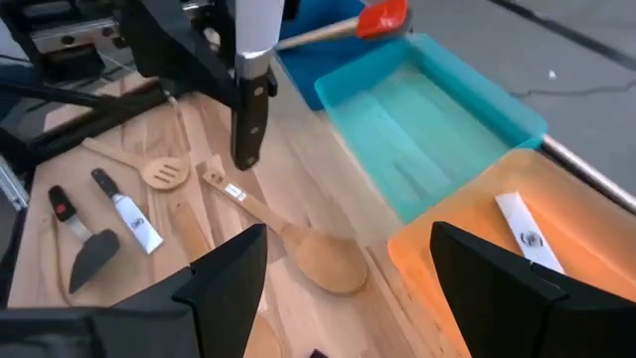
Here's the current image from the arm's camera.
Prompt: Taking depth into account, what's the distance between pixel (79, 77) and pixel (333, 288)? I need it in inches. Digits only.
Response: 11.6

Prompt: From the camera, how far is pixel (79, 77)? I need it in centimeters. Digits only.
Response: 19.5

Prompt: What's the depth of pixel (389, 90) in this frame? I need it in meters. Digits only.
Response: 0.524

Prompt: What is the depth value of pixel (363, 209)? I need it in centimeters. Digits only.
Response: 41.5

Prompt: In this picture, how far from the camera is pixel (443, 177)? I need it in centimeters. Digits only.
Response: 41.3

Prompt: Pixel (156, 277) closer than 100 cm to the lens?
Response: yes

